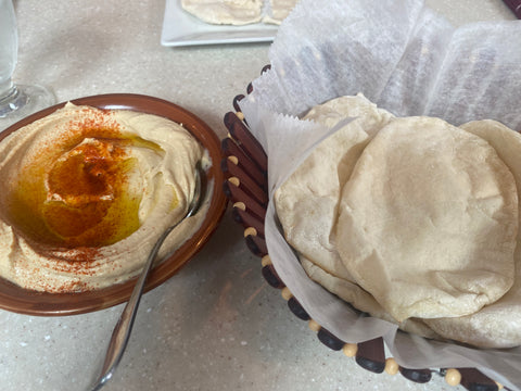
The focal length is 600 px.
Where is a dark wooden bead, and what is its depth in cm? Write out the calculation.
Position in the image: (371, 355)
Edge pixels: (369, 341), (375, 373)
Size in the image = √((375 − 369)² + (373 − 341)²) = 33 px
Real size ≈ 2.1 cm
Distance = focal length × real size ÷ size in the image = 600 × 2.1 ÷ 33 = 38.2 cm
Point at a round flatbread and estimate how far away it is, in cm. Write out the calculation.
Position in the image: (327, 179)
Edge pixels: (303, 255), (359, 95)
Size in the image = √((359 − 303)² + (255 − 95)²) = 170 px
Real size ≈ 14.2 cm
Distance = focal length × real size ÷ size in the image = 600 × 14.2 ÷ 170 = 50.1 cm
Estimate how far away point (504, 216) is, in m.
0.47
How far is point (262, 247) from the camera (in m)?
0.44
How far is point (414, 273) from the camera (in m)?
0.45
